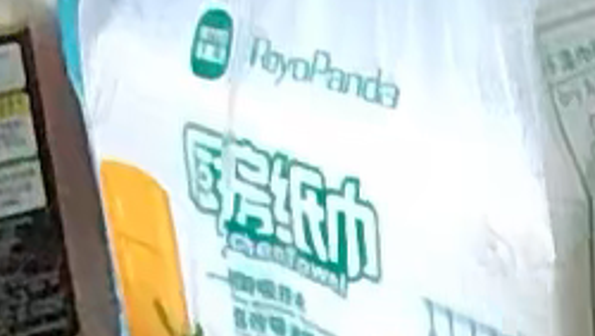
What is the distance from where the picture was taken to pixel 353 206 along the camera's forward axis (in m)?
0.30

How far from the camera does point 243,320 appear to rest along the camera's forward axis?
35.3 cm

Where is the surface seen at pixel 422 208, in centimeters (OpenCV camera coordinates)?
(2.7, 0.9, 28.9)

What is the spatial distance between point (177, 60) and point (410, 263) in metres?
0.11

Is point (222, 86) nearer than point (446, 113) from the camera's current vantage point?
No

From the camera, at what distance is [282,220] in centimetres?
32.9

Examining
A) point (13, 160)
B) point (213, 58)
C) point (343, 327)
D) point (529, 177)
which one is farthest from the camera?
point (13, 160)

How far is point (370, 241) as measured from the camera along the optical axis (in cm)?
30.2

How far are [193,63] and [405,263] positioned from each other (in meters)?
0.10

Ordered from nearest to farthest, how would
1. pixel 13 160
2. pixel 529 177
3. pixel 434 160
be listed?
pixel 529 177, pixel 434 160, pixel 13 160

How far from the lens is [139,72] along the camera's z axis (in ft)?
1.25

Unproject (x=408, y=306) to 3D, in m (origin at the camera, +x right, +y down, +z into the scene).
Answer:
(0.024, 0.030, 0.295)

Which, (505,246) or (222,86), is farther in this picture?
(222,86)

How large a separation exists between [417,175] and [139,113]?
0.372 ft

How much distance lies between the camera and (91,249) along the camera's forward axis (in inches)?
22.12

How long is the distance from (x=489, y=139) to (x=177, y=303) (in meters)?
0.15

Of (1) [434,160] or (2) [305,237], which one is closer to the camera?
(1) [434,160]

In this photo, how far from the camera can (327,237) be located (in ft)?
1.04

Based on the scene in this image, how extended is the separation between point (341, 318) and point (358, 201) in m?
0.03

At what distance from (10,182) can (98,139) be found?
130mm

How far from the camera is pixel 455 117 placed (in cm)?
28.6

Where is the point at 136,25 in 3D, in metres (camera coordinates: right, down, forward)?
(-0.046, -0.041, 0.387)

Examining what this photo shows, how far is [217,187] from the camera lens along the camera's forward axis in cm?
35.4
